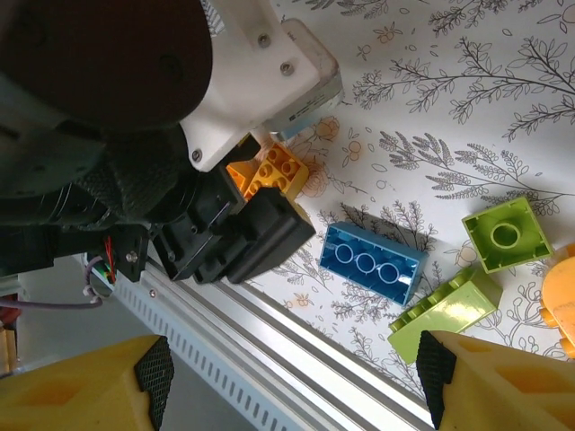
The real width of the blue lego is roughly 35 mm.
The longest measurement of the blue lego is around 65 mm.
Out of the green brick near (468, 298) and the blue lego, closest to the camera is the green brick.
